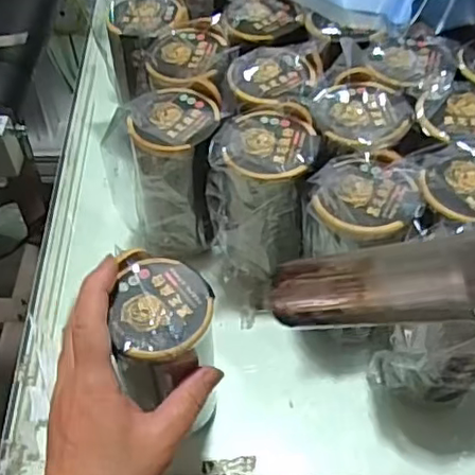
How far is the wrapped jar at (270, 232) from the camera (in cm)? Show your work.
Endpoints: (281, 111), (242, 327)
True size ≈ 16.8 cm
Apparent size = sqrt((281 - 242)^2 + (327 - 111)^2) = 219 px
Focal length ≈ 650 px
Distance from the camera = focal length * true size / apparent size = 650 * 16.8 / 219 = 49.9 cm
